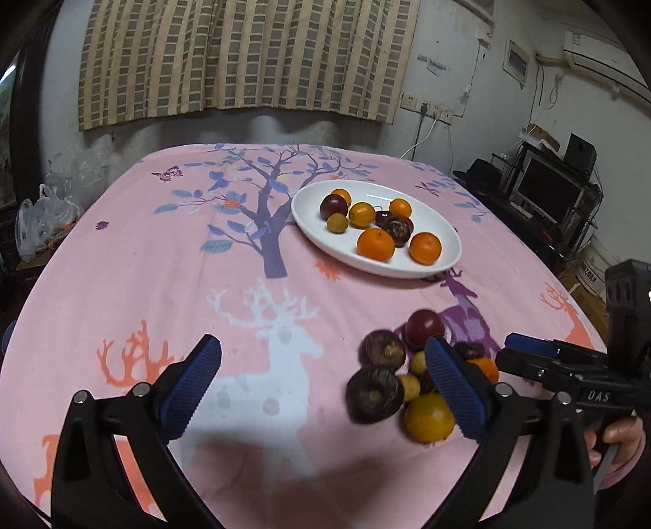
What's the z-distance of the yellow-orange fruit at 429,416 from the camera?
14.1 centimeters.
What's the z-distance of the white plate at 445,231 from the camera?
37.0 centimeters.
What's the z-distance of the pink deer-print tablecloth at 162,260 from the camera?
24.7 centimeters.
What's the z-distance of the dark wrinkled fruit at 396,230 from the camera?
32.8 centimeters.
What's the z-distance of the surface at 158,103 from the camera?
61.5 centimeters.
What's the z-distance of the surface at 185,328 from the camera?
19.5 centimeters.
